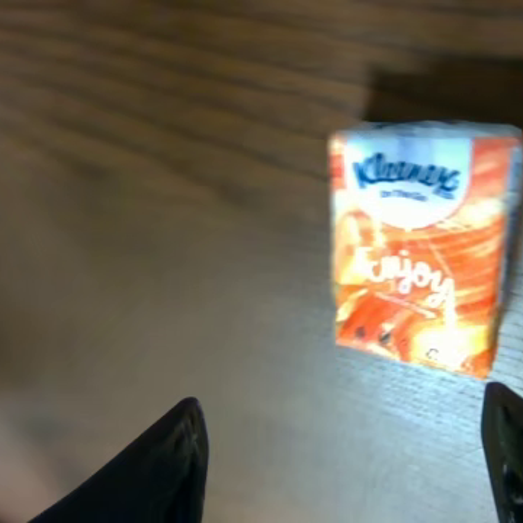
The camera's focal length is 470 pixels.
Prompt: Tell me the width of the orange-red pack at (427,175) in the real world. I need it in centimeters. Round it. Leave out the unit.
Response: 5

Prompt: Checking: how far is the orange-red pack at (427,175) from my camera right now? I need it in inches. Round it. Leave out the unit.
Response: 5

